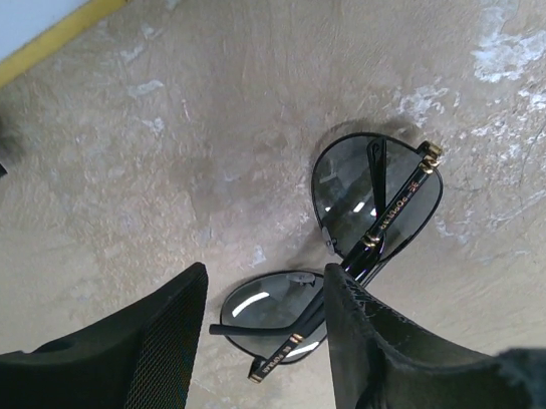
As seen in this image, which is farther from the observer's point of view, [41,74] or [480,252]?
[480,252]

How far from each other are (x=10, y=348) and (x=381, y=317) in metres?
0.228

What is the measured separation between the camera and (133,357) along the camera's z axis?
0.240 ft

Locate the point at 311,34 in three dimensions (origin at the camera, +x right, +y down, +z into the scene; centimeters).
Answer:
(1.4, -6.2, 14.1)

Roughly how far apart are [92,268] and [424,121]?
0.169 m

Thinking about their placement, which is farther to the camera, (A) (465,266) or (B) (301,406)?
(B) (301,406)

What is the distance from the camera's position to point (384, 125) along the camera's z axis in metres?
0.156

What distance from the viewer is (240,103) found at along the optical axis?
6.07 inches

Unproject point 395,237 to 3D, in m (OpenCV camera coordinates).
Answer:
(0.057, 0.015, 0.179)

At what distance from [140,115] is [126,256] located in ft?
0.235

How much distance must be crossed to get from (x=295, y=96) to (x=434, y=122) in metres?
0.057

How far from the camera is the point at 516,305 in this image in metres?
0.198

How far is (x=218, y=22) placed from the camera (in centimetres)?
14.1

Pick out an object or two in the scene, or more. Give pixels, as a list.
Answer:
- sunglasses [357,229]

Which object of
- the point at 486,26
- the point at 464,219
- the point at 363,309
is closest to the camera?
the point at 363,309

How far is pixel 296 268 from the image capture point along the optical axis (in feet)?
0.627

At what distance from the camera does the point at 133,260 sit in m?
0.193

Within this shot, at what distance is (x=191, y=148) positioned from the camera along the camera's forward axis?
0.538 feet
